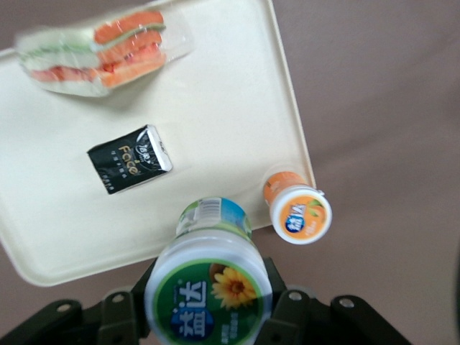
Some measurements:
- How wide does the hand have to open to take the small orange-lidded bottle?
- 5.2 centimetres
- Straight-line distance, the green-ringed lid located at (208, 291) to the small orange-lidded bottle located at (296, 208)?
- 15.4 centimetres
- Which is farther away in this picture, the small orange-lidded bottle or the green-ringed lid?
- The small orange-lidded bottle
